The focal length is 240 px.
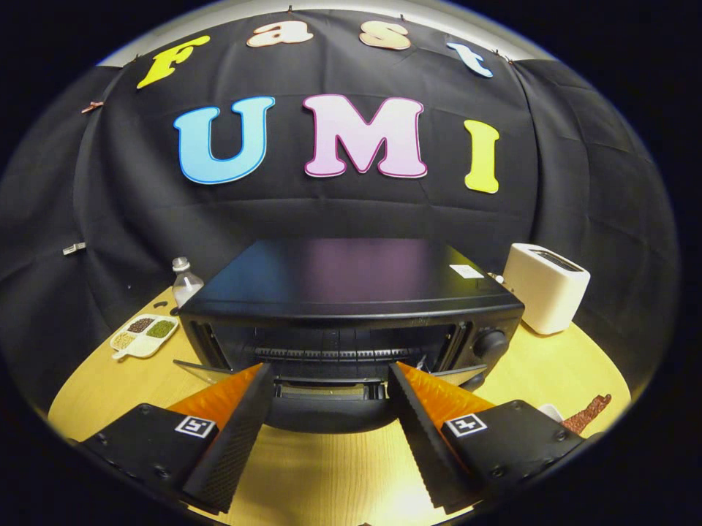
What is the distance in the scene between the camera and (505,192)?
0.708m

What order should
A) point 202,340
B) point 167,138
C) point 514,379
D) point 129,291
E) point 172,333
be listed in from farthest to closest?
point 129,291 → point 167,138 → point 172,333 → point 514,379 → point 202,340

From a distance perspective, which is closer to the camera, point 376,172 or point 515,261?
point 515,261

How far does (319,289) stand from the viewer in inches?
8.16

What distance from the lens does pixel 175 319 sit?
0.394m

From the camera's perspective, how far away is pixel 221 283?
0.214 m

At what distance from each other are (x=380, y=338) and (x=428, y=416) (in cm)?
26.6

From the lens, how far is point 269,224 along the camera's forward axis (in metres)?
0.637

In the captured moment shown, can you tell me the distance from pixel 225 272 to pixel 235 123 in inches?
22.72

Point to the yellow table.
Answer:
[323,475]

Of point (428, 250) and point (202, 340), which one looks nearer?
point (202, 340)

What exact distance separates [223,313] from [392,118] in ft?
2.330

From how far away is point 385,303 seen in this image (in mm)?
188

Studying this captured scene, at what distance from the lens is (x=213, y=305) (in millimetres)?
175

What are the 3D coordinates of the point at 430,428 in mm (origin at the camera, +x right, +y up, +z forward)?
(34, -74, 69)

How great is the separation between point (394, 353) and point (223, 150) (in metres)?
0.700

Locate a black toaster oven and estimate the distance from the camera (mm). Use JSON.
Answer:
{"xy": [352, 314], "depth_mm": 173}

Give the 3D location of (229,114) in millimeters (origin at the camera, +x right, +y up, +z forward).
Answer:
(-332, 502, 493)

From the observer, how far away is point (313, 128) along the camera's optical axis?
0.560 m
